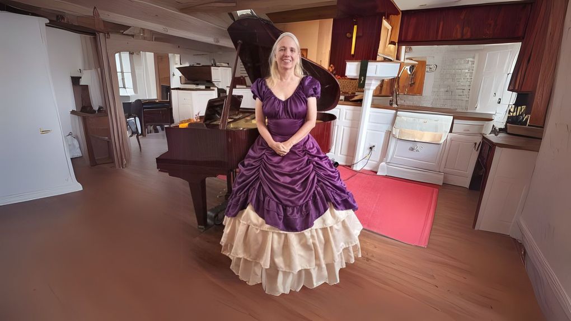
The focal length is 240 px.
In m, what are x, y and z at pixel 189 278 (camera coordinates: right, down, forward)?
(-0.66, 0.81, 1.66)

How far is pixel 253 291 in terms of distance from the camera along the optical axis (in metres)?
1.57

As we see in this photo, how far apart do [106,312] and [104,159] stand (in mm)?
3192

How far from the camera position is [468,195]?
10.3 feet

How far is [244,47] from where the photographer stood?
6.53 feet

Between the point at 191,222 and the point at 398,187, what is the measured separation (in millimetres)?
2622

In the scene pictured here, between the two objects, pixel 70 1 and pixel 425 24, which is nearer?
pixel 70 1

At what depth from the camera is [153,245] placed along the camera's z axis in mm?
1974

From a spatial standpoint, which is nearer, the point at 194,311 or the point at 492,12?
the point at 194,311

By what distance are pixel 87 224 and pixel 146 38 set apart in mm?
2763

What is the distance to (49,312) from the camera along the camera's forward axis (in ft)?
4.54

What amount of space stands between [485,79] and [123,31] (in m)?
5.22

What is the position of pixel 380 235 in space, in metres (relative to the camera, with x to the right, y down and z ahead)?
(0.87, 0.69, 2.22)

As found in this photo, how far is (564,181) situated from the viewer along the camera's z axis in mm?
1456

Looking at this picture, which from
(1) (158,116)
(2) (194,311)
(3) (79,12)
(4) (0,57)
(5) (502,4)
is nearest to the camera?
(2) (194,311)

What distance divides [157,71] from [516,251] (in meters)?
5.33

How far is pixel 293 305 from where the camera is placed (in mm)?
1470

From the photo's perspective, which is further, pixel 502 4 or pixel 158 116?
pixel 158 116

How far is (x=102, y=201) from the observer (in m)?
2.65

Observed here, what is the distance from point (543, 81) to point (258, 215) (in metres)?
2.62

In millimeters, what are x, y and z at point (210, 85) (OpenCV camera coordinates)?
(-1502, -1502, 4855)

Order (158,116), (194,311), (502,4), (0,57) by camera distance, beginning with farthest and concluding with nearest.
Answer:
(158,116) → (502,4) → (0,57) → (194,311)

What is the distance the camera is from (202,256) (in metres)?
1.88
